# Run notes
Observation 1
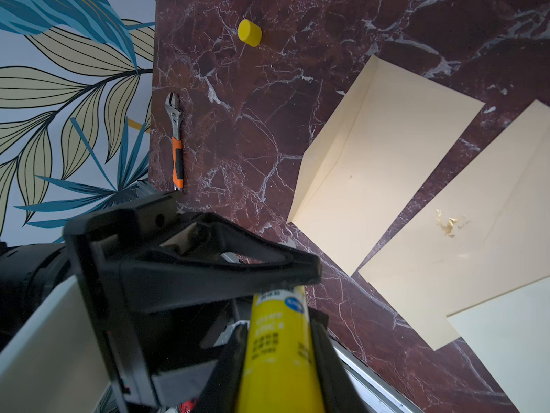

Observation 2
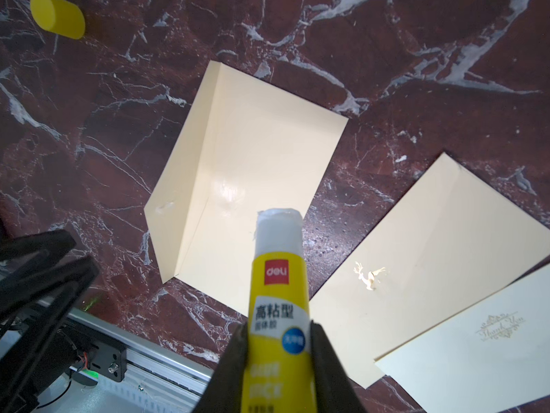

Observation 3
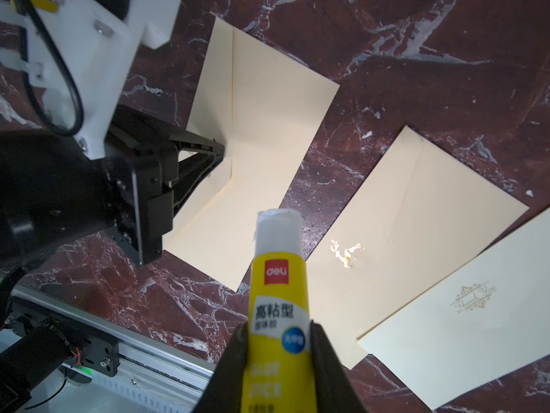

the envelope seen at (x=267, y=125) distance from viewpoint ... 20.0 cm
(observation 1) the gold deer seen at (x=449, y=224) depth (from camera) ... 23.3 cm
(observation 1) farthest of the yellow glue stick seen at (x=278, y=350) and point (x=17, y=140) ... point (x=17, y=140)
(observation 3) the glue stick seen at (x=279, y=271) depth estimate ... 9.3 cm
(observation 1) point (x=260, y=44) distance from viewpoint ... 34.0 cm
